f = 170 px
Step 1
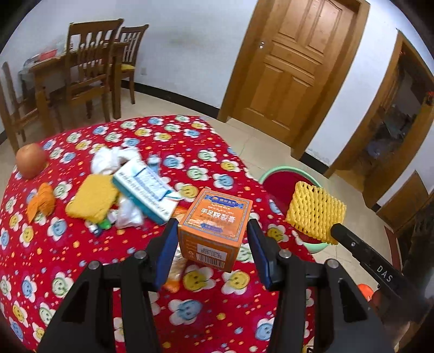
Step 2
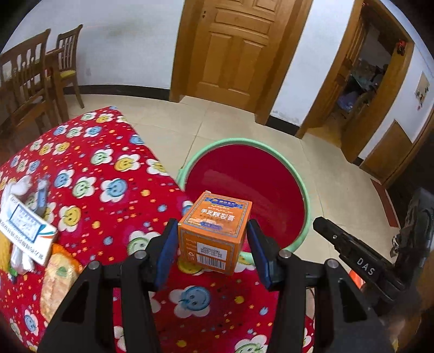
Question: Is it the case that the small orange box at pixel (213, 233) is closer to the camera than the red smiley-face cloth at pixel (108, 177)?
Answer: Yes

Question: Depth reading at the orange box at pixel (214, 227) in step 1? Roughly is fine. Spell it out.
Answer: Eleven centimetres

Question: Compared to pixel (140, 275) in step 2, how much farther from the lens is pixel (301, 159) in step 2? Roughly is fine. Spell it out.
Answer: One hundred twenty-six centimetres

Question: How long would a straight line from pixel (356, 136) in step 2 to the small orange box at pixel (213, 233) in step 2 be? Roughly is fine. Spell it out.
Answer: Two hundred twenty-eight centimetres

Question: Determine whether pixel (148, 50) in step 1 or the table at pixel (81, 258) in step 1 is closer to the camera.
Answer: The table at pixel (81, 258) in step 1

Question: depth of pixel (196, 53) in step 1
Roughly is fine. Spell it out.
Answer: One hundred thirty-three centimetres

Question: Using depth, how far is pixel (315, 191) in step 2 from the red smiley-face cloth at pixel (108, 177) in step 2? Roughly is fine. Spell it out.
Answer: One hundred twenty-nine centimetres

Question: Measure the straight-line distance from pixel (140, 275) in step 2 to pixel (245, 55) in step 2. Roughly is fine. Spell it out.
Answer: One hundred seventy centimetres

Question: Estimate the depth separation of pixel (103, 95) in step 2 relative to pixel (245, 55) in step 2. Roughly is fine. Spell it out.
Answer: Twenty-one centimetres

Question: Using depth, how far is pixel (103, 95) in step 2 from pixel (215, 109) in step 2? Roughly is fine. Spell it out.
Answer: One hundred thirty-three centimetres

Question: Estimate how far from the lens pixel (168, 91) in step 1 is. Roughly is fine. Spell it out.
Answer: One hundred seventy-one centimetres

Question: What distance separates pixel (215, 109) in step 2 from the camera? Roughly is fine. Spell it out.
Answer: One hundred fifty-four centimetres

